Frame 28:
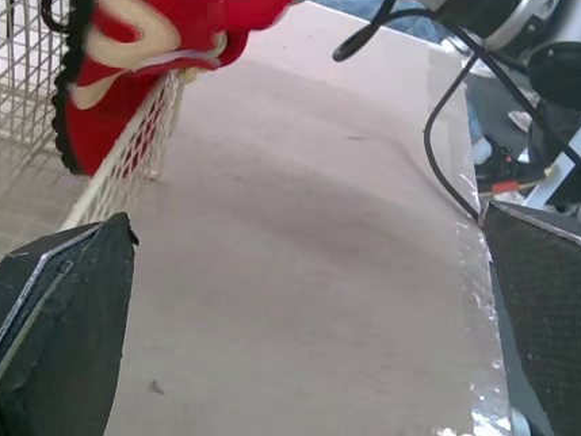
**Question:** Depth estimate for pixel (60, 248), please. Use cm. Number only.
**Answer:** 7.5

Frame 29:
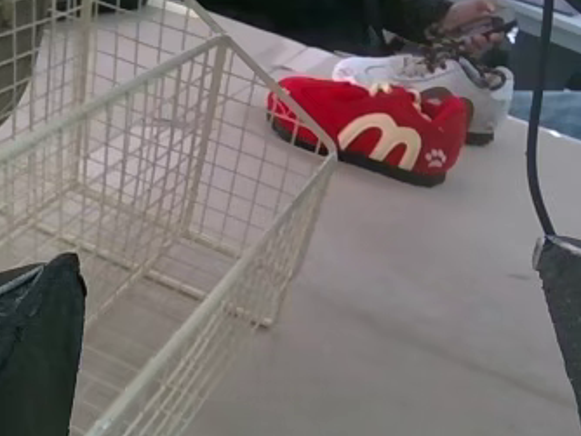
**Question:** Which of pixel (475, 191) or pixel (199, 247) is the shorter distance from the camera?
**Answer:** pixel (199, 247)

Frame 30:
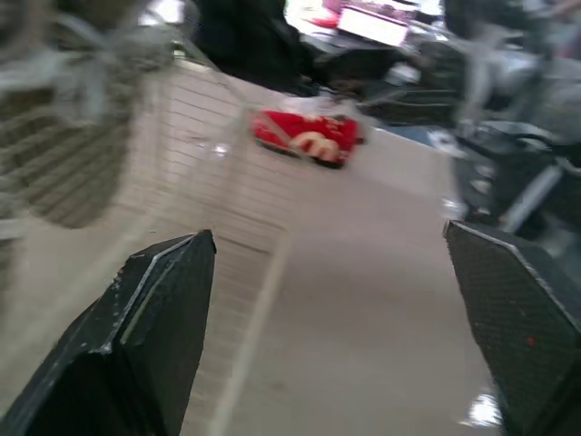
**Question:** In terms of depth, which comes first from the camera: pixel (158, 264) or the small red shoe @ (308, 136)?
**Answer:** pixel (158, 264)

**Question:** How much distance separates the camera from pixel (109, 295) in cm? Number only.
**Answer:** 6.3

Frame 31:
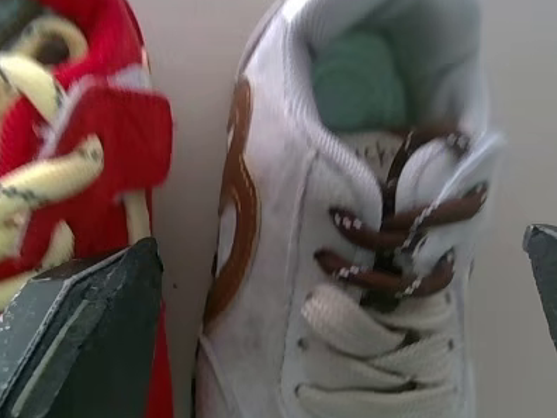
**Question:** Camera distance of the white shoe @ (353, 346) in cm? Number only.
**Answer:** 12.2

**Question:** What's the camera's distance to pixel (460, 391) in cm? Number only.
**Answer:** 13.2

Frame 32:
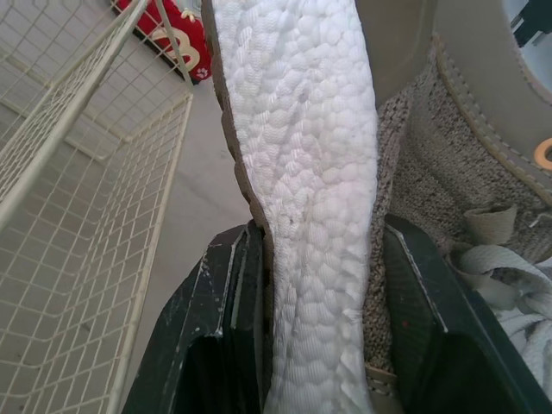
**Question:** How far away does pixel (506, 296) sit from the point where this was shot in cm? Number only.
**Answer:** 8.4

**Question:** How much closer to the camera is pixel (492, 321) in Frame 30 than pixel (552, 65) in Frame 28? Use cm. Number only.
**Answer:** 26.5

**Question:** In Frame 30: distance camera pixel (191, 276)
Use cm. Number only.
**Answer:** 8.1

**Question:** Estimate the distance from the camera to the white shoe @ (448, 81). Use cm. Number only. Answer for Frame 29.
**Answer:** 64.9

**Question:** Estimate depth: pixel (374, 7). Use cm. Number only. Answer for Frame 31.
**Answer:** 13.4

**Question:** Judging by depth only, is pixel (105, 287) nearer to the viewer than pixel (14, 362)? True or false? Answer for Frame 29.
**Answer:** False

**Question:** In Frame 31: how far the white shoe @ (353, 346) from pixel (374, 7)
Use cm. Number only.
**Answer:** 8.0

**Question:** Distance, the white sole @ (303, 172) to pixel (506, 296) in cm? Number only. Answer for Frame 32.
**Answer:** 6.0

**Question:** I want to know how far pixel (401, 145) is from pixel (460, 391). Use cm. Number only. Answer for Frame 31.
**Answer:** 6.1

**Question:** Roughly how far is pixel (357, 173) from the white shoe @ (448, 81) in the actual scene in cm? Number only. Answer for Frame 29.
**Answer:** 16.1

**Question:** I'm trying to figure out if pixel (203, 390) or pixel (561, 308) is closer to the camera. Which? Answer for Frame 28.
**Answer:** pixel (561, 308)

